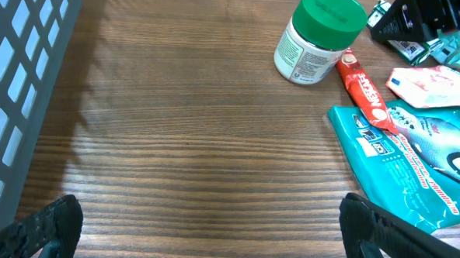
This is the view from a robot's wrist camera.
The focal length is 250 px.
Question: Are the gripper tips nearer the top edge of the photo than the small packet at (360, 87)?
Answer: No.

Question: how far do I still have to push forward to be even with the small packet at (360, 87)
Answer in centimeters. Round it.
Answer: The small packet at (360, 87): 20 centimeters.

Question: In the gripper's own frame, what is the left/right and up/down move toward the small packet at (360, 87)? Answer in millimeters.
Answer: To center the small packet at (360, 87) on the tool axis, the gripper moves 170 millimeters to the right and 22 millimeters down.

